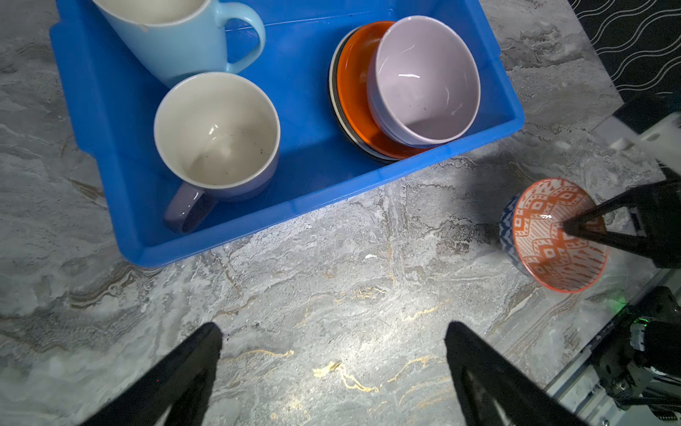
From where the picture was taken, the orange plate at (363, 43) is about 26 cm away.
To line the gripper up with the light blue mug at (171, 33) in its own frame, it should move 11 cm left and 11 cm up.
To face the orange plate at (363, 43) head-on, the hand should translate 3 cm right and 11 cm up.
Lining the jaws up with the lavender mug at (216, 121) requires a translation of 11 cm left and 5 cm up.
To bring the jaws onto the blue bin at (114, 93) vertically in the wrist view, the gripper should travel 7 cm up.
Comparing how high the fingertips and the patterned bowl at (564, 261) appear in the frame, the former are lower.
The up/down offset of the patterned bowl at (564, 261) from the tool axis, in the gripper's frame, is 11 cm down.
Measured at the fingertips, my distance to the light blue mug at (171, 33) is 21 cm.
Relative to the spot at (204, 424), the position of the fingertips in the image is higher.
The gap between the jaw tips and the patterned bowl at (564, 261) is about 35 cm.
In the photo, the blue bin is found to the left of the gripper.
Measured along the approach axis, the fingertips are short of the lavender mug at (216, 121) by 18 cm.
